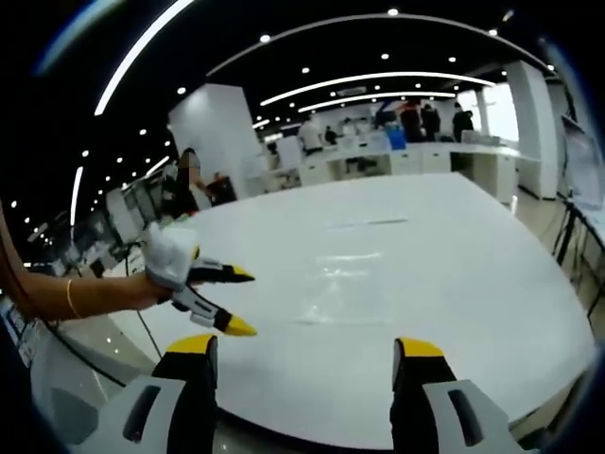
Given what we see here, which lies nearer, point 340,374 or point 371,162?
point 340,374

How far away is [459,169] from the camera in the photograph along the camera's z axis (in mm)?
2492

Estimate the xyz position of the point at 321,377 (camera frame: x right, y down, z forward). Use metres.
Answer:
(0.026, 0.195, 0.234)

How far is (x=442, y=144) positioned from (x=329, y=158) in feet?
6.96

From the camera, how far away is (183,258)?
210mm

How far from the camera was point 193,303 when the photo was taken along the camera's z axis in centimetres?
22.9

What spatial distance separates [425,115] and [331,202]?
4.57 meters

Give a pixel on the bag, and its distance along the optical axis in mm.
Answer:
(345, 288), 388 mm

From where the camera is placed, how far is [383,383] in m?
0.20

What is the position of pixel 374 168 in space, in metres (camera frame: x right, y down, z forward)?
(1.676, -1.681, 4.267)

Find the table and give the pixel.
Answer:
[492,312]

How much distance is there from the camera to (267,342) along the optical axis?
312 millimetres

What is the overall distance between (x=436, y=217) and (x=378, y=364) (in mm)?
511

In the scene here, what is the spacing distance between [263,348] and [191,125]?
2.93 m

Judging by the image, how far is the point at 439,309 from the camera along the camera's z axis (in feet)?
0.89

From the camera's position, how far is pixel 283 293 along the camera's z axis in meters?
0.42

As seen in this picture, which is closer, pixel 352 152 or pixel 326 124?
pixel 352 152

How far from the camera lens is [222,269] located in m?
0.31

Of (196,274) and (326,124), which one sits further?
(326,124)
